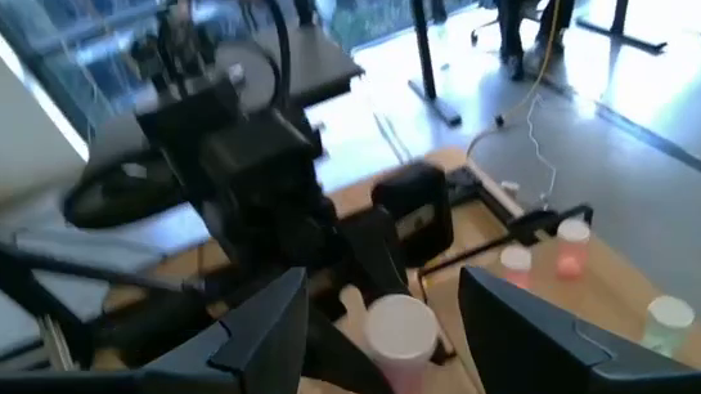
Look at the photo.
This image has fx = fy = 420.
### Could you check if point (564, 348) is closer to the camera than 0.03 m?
Nope.

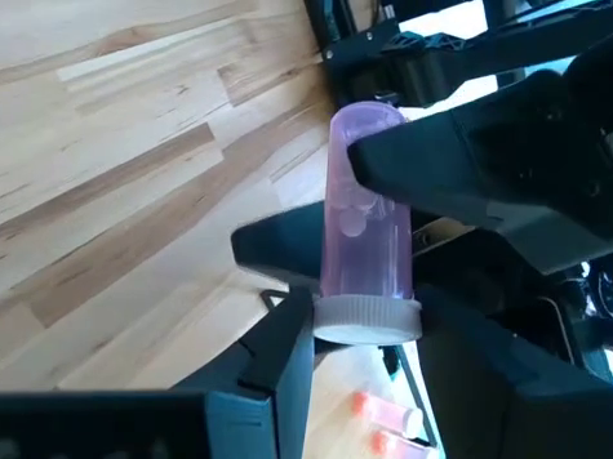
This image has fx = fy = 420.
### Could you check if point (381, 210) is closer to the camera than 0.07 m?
Nope.

